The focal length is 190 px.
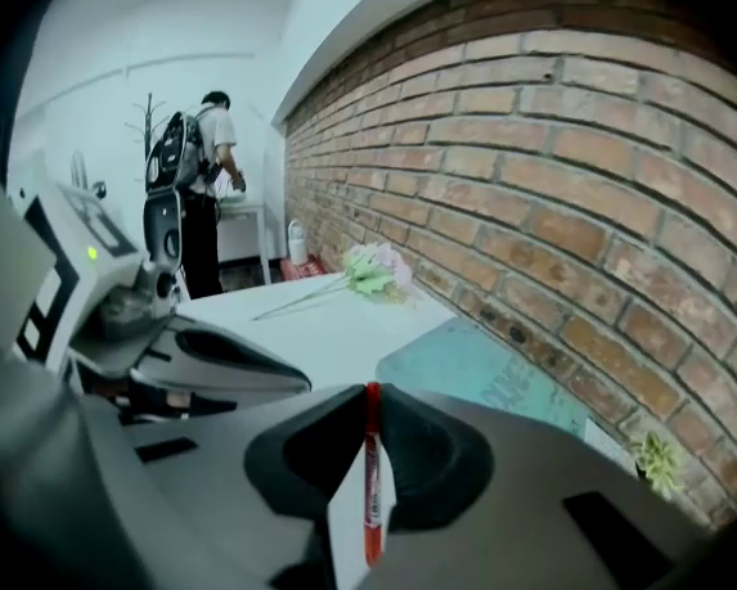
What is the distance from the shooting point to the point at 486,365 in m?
0.220

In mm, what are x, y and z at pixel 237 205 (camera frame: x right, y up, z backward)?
(-956, 646, -1178)

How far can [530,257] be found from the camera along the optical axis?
9.24 inches

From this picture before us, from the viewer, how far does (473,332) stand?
10.77 inches

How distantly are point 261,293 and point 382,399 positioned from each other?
34.2 centimetres

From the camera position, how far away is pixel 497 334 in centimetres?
30.4

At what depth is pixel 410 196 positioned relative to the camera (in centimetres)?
40.7

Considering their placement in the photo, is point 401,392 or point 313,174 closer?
point 401,392

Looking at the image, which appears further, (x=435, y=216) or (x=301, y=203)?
(x=301, y=203)

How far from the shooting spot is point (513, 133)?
196 mm

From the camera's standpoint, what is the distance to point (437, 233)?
0.372 metres

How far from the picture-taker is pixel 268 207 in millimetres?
1630

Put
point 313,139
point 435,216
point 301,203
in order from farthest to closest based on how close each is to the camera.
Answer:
point 301,203
point 313,139
point 435,216

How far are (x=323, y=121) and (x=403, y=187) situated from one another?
685 mm

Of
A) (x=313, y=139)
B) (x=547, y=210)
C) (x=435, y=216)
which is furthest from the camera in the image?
(x=313, y=139)

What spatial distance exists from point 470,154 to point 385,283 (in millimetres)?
279

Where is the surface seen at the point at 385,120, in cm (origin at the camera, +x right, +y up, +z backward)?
(4.2, 46.6, -40.7)

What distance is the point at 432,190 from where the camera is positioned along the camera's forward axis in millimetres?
355

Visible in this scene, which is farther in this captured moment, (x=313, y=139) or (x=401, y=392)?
(x=313, y=139)

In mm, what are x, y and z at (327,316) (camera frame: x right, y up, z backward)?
(-70, -37, -325)

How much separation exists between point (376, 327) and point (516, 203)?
0.970 ft

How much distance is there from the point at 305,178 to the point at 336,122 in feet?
1.590

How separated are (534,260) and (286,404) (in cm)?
33.5
